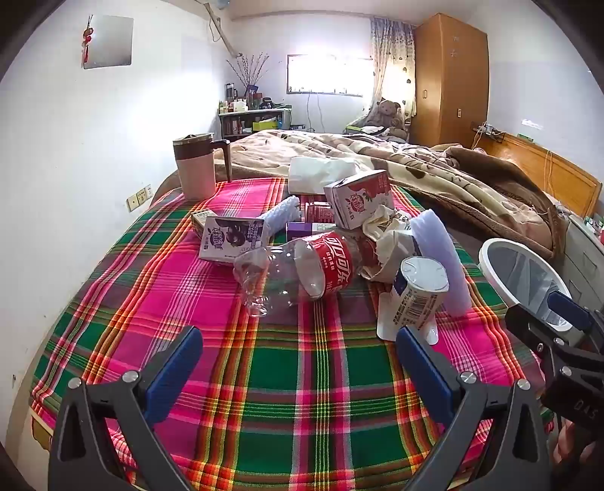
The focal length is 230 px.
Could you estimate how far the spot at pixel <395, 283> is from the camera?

Its depth is about 18.4cm.

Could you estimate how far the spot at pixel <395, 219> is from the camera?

Its depth is about 23.0cm.

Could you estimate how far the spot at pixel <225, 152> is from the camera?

Its depth is about 40.9cm.

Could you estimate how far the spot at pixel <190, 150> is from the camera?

Its depth is about 37.7cm.

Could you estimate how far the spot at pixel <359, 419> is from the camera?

Its depth is about 13.3cm.

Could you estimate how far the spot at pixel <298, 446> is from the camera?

Its depth is about 11.9cm.

